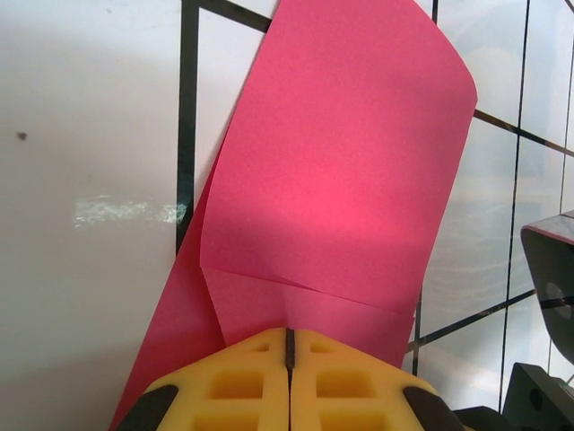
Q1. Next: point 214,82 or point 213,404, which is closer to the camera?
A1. Point 213,404

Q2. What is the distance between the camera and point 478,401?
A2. About 18.9 cm

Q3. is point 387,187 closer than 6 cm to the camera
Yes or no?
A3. No

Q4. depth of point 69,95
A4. About 6.3 cm

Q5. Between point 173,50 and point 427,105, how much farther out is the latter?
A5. About 6.0 cm

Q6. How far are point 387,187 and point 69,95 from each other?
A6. About 9.5 cm

